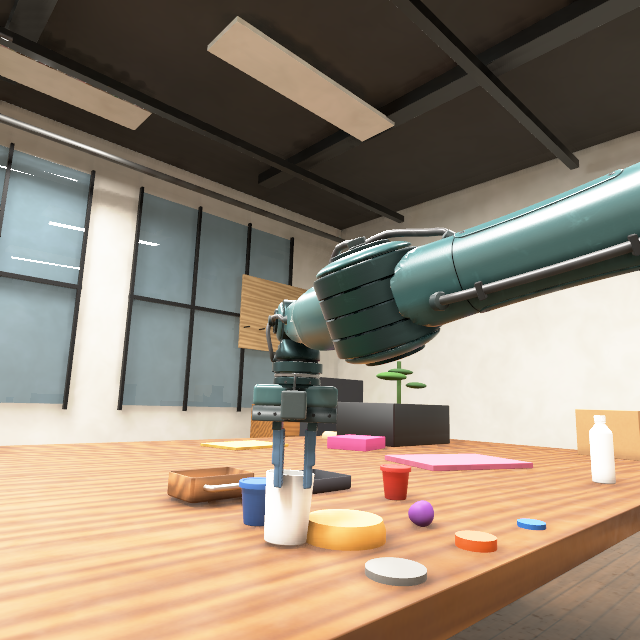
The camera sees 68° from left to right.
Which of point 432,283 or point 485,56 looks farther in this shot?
point 485,56

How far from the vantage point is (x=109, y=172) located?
16.228ft

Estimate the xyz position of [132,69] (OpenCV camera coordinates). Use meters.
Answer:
(-1.522, -2.034, 3.873)

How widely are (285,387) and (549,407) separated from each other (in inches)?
187.86

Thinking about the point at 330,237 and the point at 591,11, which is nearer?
the point at 591,11

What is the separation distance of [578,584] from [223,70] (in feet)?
14.247

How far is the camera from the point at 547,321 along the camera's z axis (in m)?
4.856

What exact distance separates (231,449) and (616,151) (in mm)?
4736

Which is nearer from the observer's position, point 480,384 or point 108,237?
point 108,237

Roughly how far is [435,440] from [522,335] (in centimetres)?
305.2

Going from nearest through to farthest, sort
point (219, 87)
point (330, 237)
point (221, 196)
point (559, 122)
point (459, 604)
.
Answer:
point (459, 604), point (219, 87), point (559, 122), point (221, 196), point (330, 237)

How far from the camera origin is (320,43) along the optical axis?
11.576 ft

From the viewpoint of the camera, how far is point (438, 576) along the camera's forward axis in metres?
0.541

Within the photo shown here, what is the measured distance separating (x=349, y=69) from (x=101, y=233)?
288.0 cm

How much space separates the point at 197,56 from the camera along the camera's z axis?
12.147ft

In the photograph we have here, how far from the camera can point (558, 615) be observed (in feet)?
7.608

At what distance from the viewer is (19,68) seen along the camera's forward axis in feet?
11.928

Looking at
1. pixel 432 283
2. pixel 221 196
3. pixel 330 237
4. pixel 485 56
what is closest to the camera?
pixel 432 283

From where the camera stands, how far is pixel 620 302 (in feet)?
14.433

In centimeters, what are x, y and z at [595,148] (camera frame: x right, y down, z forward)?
(274.5, -170.9, 475.2)

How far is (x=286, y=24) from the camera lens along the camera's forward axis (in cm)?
336.1

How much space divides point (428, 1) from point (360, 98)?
3.575ft

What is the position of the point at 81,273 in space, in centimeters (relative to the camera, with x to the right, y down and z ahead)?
(-228.9, -44.6, 457.8)
